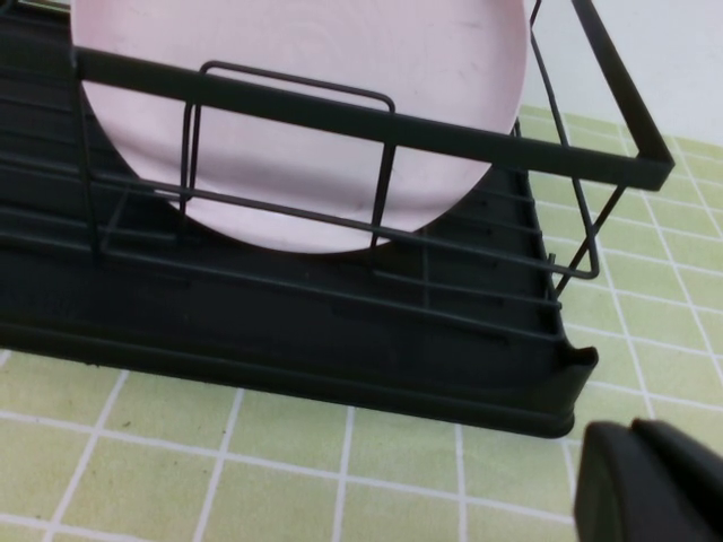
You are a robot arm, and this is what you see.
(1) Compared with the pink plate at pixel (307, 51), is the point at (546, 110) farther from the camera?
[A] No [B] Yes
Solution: [B]
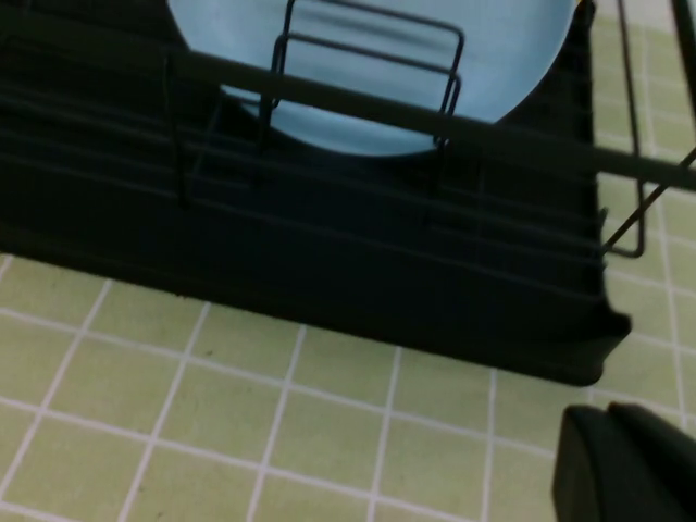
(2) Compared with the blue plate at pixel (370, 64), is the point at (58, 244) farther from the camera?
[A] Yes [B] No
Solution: [B]
